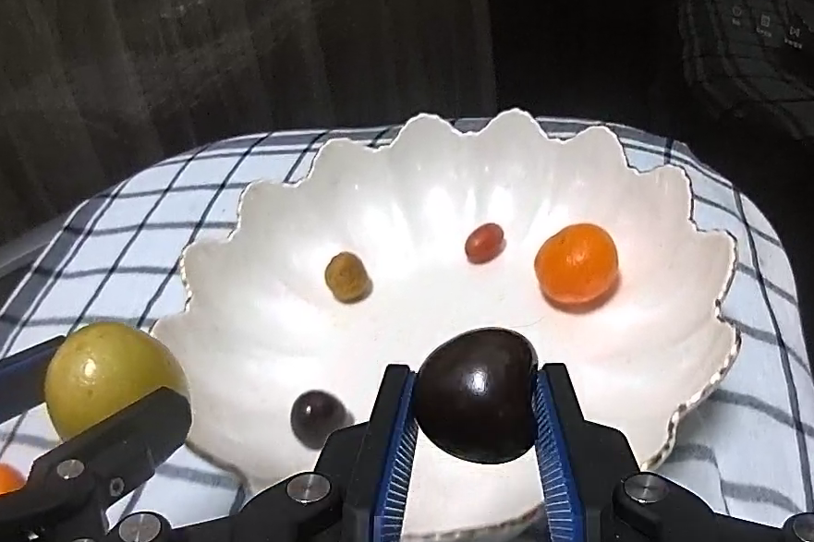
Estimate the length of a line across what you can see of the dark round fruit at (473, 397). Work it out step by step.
Physical size ≈ 2.8 cm
Edges: (473, 461), (475, 329)
Apparent size = √((475 - 473)² + (461 - 329)²) = 132 px
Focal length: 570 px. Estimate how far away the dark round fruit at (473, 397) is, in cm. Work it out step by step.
Distance from the camera = focal length × physical size / apparent size = 570 × 2.8 / 132 = 12.1 cm
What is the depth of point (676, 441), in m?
0.235
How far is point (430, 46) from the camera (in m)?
0.735
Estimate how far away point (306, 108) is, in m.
0.681
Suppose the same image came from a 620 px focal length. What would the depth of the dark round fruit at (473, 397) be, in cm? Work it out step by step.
Distance from the camera = focal length × physical size / apparent size = 620 × 2.8 / 132 = 13.2 cm
